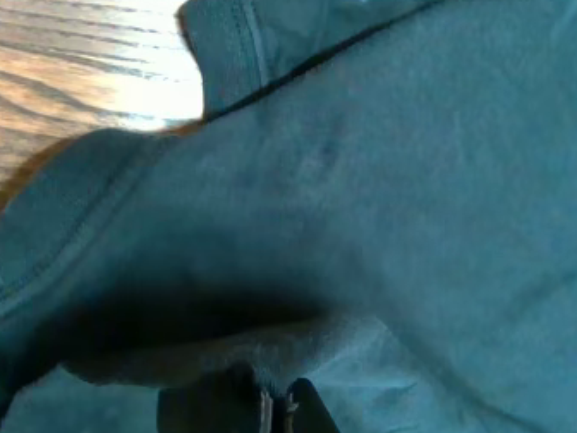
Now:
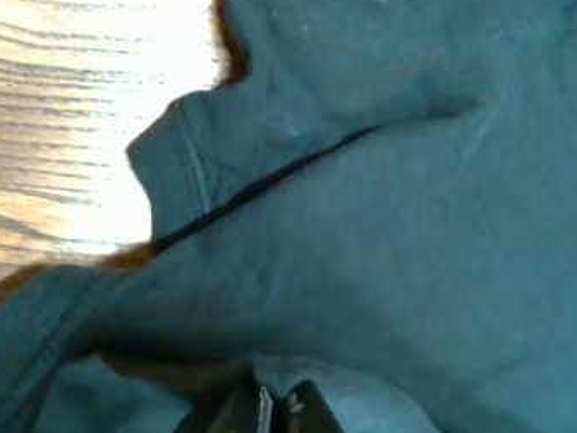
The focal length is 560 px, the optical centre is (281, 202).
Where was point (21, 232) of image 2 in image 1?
[63, 103]
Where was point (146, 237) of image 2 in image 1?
[198, 114]
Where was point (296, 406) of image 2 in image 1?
on the gripper
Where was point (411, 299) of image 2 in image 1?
[481, 195]
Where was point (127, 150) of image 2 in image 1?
[177, 15]
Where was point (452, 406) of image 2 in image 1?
[517, 312]
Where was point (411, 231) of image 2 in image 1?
[485, 119]
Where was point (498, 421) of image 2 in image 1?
[566, 331]
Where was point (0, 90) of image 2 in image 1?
out of view
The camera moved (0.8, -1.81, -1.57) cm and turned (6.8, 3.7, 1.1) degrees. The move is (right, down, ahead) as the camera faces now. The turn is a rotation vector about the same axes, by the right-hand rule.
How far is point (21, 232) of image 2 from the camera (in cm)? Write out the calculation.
Same point in image 1: (63, 103)
Lens distortion: small
With the camera's turn undone = (63, 103) rotated by (-6.8, -3.7, -1.1) degrees = (22, 173)
Shift in y = 173 − 232 = -59 px
Pixels from centre = 173 − 202 = -29 px
Depth = (focal length × move down − pixels from centre × move ahead) / shift = (560 × (-1.81) − (-29) × (-1.57)) / (-59) = (-1013.6 − 45.53) / (-59) = -1059.13 / (-59) = 18.0 cm
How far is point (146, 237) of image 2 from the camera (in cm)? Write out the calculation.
Same point in image 1: (198, 114)
Lens distortion: small
With the camera's turn undone = (198, 114) rotated by (-6.8, -3.7, -1.1) degrees = (161, 183)
Shift in y = 183 − 237 = -54 px
Pixels from centre = 183 − 202 = -19 px
Depth = (focal length × move down − pixels from centre × move ahead) / shift = (560 × (-1.81) − (-19) × (-1.57)) / (-54) = (-1013.6 − 29.83) / (-54) = -1043.43 / (-54) = 19.3 cm
